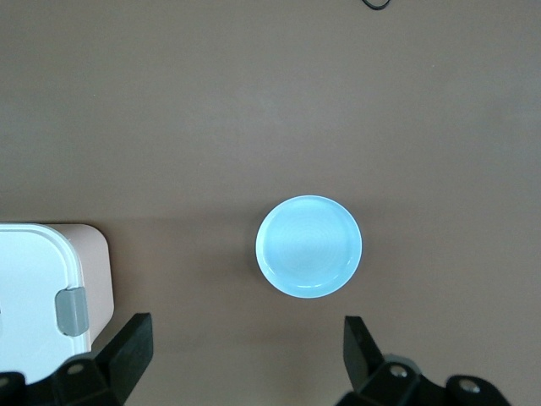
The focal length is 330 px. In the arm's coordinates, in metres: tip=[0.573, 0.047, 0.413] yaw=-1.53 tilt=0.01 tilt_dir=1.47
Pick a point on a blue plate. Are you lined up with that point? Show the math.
Blue plate: pixel (308, 243)
Where the gripper would land: (267, 210)
Offset right in the image ≈ 0.075 m
Offset up in the image ≈ -0.060 m
Image right, in the arm's axes = (cos(yaw), sin(yaw)) = (cos(-1.53), sin(-1.53)) = (0.041, -0.999)
Image up, in the arm's axes = (-sin(yaw), cos(yaw)) = (0.999, 0.041)
Move = offset right * image right + offset up * image up = 0.075 * (0.041, -0.999) + (-0.060) * (0.999, 0.041) = (-0.057, -0.077) m
New position = tip + move = (0.573, 0.047) + (-0.057, -0.077) = (0.516, -0.030) m
Length of the move = sqrt((-0.057)^2 + (-0.077)^2) = 0.096 m
Lined up (within 0.02 m)? 0.096 >= 0.02, so no
